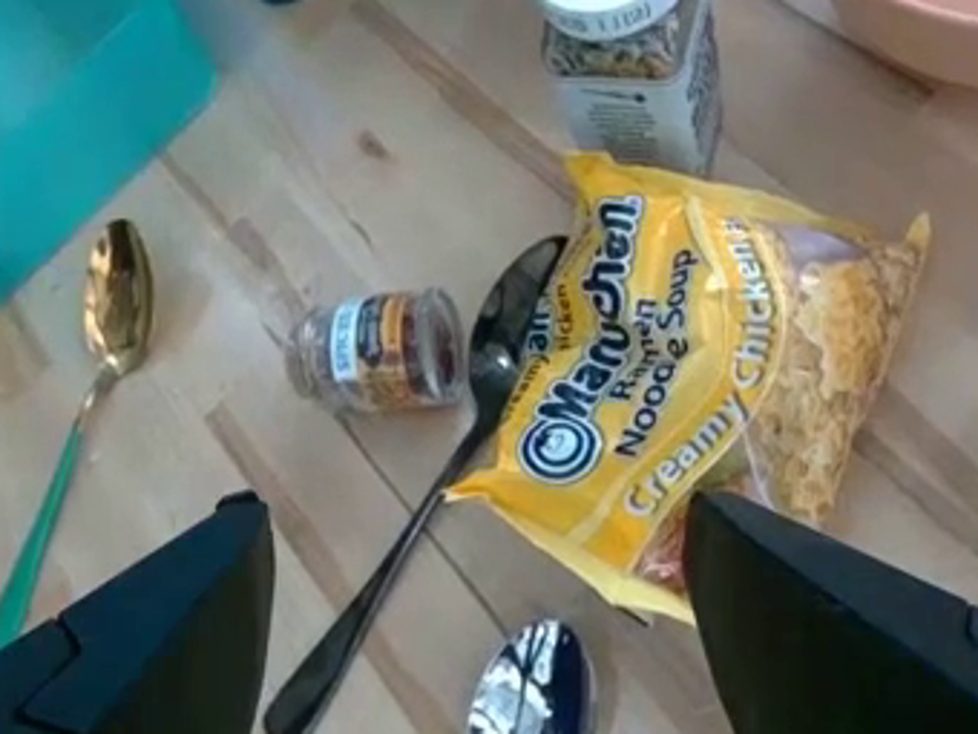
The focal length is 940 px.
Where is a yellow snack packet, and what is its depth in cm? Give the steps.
Location: (726, 300)
Edge pixels: (608, 597), (754, 191)
Span in pixels = √((754 − 608)² + (597 − 191)²) = 431 px
Real span ≈ 13.0 cm
Distance from the camera = focal length × real span ÷ span in pixels = 940 × 13.0 ÷ 431 = 28.4 cm
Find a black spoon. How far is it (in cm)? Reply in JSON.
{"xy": [496, 346], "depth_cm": 32.2}
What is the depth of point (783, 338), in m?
0.26
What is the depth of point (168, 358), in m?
0.40
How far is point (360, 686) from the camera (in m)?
0.33
